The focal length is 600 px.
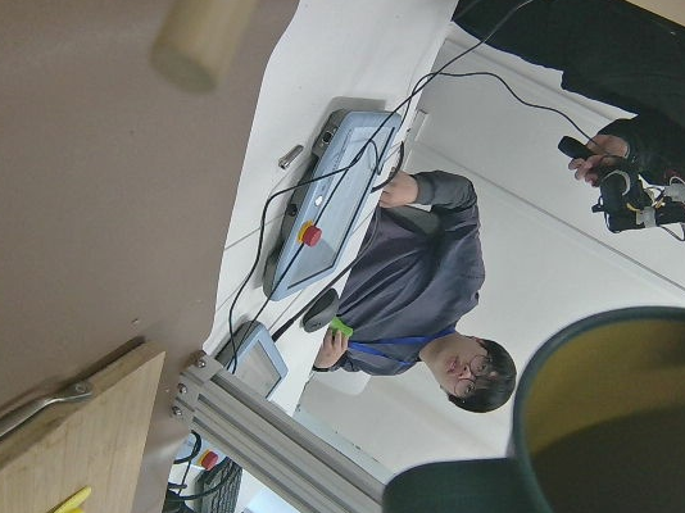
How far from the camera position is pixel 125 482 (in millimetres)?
507

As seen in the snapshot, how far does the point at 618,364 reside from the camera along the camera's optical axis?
5.74 inches

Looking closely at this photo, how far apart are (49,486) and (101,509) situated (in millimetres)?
116

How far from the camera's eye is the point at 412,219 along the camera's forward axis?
5.185 ft

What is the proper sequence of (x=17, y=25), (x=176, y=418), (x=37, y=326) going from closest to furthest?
(x=17, y=25) → (x=37, y=326) → (x=176, y=418)

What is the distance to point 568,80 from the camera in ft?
3.957

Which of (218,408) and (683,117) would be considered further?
(683,117)

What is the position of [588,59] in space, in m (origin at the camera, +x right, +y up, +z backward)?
(0.470, 0.377, -1.131)

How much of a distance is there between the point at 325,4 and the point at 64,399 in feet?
1.480

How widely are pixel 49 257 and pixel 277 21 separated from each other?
0.187 meters

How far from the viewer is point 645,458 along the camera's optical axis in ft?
0.521

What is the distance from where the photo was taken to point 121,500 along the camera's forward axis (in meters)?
0.523

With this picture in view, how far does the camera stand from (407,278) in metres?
1.550

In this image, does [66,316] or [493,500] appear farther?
[66,316]

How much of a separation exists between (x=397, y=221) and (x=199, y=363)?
1.101 meters

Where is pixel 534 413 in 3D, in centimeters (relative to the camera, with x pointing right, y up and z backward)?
(4.7, -3.9, -14.7)

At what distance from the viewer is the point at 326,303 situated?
120.4 cm

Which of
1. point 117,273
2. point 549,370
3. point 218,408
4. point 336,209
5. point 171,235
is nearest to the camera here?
point 549,370

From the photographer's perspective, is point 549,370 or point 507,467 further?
point 549,370

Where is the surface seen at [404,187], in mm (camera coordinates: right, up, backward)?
(149, 165, -1427)

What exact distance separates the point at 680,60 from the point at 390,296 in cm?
82.8

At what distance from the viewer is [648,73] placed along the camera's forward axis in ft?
3.558

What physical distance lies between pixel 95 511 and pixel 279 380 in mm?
653
